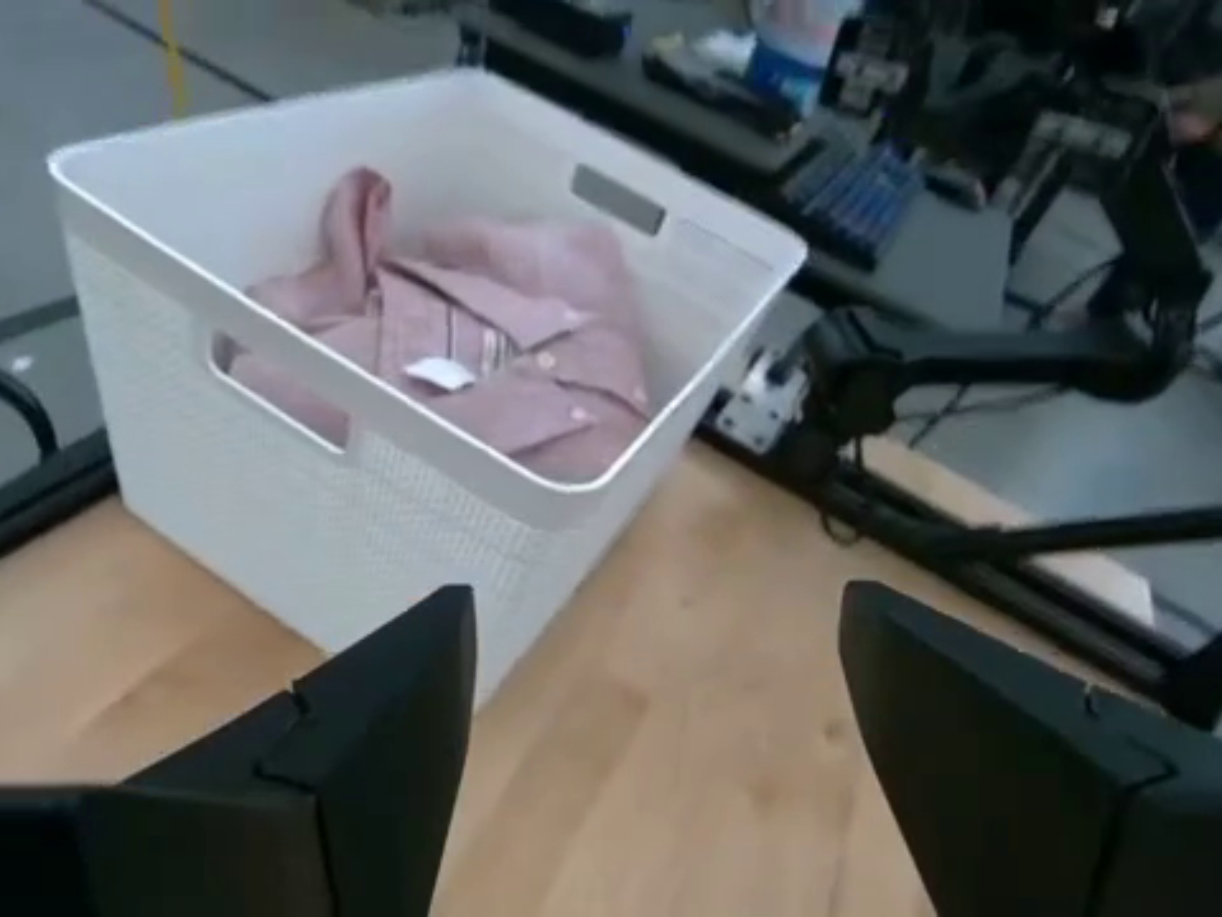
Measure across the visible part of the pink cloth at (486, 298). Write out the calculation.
True size ≈ 24.9 cm
Endpoints: (328, 201), (647, 398)
Size in pixels = √((647 - 328)² + (398 - 201)²) = 375 px
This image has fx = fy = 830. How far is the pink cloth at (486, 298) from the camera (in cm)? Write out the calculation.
Depth = focal length × true size / size in pixels = 830 × 24.9 / 375 = 55.1 cm
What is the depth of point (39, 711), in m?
0.40
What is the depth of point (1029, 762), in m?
0.07
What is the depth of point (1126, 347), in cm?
67.2
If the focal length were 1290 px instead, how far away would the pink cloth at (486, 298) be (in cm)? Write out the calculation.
Depth = focal length × true size / size in pixels = 1290 × 24.9 / 375 = 85.7 cm
